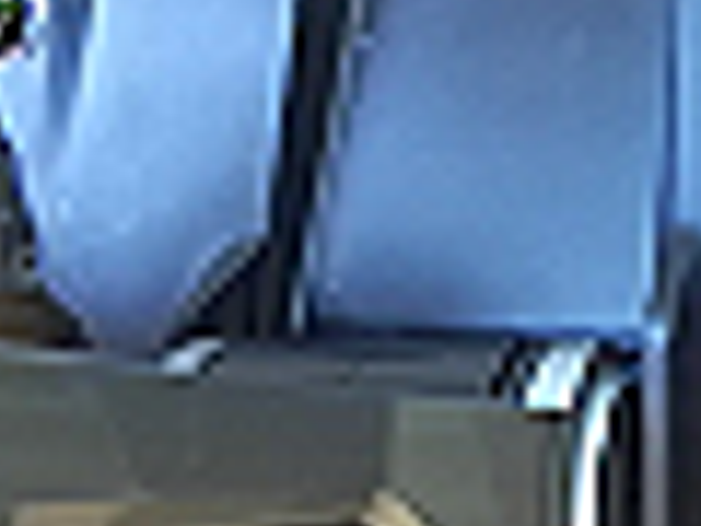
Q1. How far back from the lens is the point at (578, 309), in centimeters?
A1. 45.8 centimeters

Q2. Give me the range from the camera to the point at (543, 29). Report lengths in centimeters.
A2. 53.3 centimeters

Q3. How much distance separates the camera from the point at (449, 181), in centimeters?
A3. 52.5 centimeters

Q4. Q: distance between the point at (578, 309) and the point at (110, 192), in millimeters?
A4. 258 millimeters

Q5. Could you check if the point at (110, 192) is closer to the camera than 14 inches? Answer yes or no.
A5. no

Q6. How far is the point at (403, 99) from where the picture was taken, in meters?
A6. 0.560 meters

